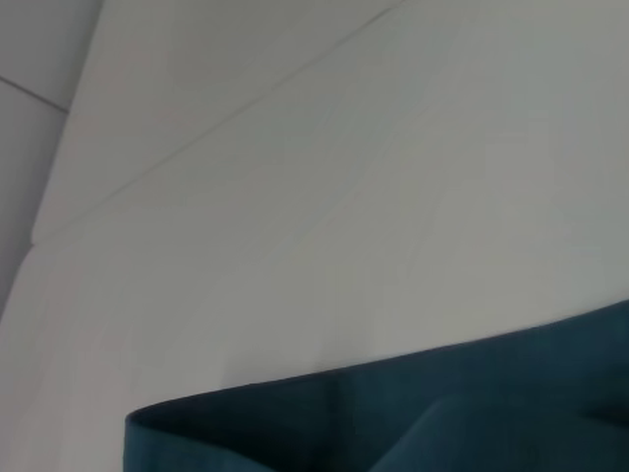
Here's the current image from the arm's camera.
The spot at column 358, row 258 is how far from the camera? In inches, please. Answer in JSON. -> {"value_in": 15.1}
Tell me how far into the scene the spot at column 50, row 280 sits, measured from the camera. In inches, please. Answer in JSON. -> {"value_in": 30.4}
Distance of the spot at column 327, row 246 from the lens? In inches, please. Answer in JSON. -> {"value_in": 16.1}
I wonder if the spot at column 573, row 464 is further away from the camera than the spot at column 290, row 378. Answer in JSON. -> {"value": false}
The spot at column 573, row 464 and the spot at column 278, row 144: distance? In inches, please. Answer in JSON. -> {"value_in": 12.6}
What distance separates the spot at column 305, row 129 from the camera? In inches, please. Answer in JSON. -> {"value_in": 18.9}
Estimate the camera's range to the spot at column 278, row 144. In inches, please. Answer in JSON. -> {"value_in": 19.6}
